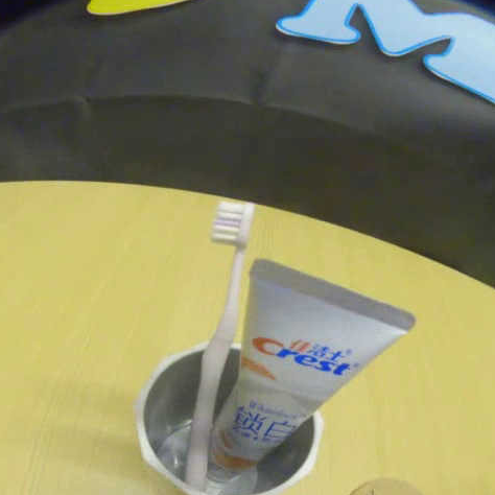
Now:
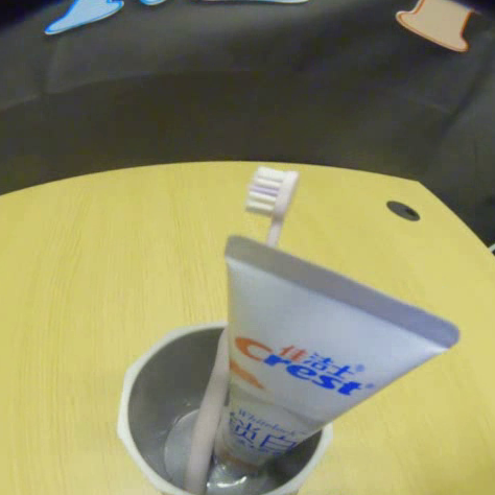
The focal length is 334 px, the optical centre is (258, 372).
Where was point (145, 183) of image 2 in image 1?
[326, 242]
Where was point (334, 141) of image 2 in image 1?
[477, 253]
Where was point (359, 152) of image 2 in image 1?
[491, 268]
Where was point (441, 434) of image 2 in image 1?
out of view
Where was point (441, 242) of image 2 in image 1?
out of view
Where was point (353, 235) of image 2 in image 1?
[482, 350]
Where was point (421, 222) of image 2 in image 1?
out of view
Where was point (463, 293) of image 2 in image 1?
out of view
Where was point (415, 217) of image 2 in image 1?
out of view
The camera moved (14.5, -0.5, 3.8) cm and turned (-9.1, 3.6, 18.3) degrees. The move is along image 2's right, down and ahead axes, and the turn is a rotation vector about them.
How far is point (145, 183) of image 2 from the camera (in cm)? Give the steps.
In image 1: (326, 242)
Lens distortion: too large to triangulate
Estimated depth ≈ 37.1 cm
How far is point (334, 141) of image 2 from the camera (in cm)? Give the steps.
In image 1: (477, 253)
Lens distortion: too large to triangulate
Estimated depth ≈ 42.3 cm
